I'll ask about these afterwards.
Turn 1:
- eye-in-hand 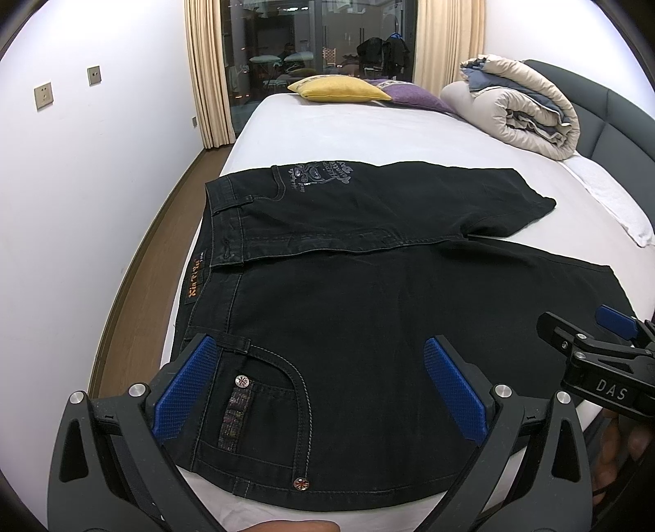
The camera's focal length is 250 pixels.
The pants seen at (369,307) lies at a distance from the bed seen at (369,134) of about 23.2 inches.
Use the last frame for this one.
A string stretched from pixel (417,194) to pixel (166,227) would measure 63.1 inches.
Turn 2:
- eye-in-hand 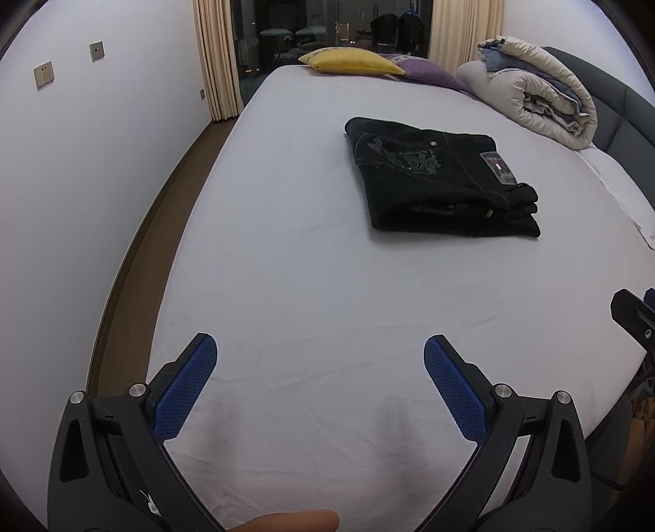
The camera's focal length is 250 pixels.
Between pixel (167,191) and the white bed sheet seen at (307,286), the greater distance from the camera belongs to pixel (167,191).
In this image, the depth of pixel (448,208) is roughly 10.0 inches.
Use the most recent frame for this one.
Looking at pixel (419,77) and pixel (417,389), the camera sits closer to pixel (417,389).
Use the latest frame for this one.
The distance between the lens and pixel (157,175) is 51.1 inches.
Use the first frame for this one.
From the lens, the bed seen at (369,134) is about 25.1 inches away.
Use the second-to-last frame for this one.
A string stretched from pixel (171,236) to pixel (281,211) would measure 54.6 inches.
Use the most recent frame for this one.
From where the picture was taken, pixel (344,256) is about 9.4 inches away.
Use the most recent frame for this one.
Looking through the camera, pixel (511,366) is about 6.3 inches away.
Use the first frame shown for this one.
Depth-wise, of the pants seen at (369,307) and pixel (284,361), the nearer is pixel (284,361).
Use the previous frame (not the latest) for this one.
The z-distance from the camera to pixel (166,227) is 56.9 inches.
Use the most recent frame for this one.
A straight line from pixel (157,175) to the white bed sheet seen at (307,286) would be 63.4 inches long.
